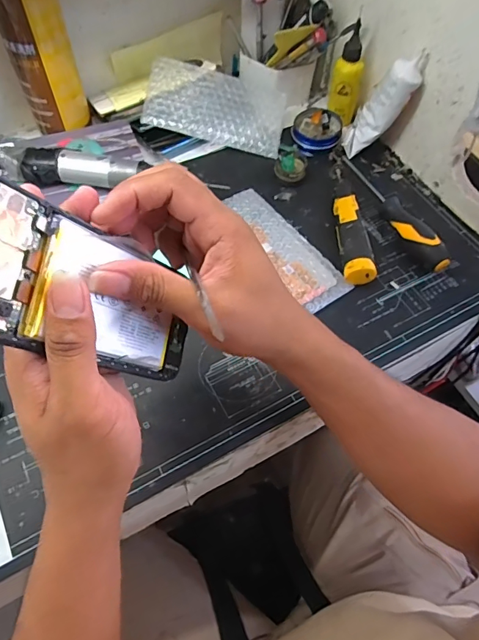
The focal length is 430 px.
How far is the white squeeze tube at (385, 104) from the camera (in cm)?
50.6
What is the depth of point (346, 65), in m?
0.518
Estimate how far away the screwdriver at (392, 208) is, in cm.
49.1
